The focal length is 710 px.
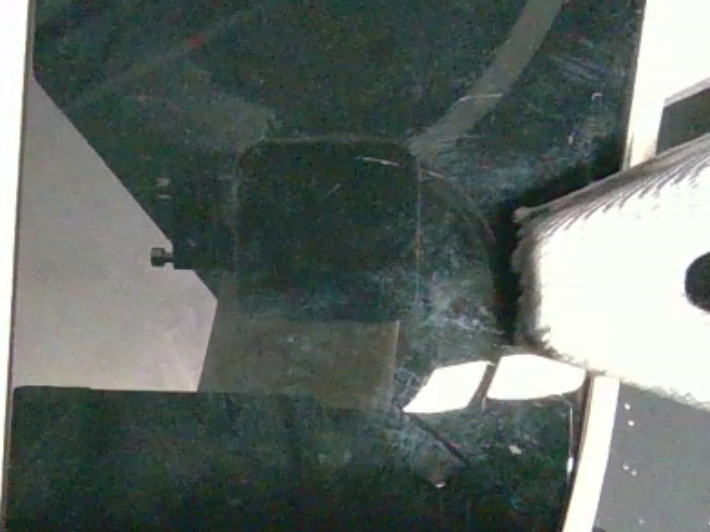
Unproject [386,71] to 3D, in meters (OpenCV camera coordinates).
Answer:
(0.004, -0.024, 0.090)

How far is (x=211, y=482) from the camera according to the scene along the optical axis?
0.08 m

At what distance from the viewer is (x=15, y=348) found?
0.08 metres

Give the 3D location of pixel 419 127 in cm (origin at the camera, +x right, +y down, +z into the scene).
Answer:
(0.8, -1.7, 9.0)

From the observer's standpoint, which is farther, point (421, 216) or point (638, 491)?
point (638, 491)

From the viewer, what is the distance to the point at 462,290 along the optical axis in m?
0.09

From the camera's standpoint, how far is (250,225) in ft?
0.29

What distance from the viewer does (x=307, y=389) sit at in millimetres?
86

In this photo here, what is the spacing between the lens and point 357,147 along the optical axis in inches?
3.54

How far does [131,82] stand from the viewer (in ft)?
0.28

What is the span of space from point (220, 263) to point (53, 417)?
0.092ft

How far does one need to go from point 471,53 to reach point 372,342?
0.04 m

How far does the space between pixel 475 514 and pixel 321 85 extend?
56 millimetres

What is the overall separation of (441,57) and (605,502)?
19.04 inches

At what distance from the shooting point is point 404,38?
9.0 cm

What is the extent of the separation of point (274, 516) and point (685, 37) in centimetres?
74.6

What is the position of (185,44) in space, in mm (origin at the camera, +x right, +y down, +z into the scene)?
(-21, -27, 88)

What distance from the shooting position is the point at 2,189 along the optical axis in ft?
0.27

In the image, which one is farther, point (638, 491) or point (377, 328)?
point (638, 491)

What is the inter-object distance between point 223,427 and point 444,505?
2.8cm

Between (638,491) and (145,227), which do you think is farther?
(638,491)
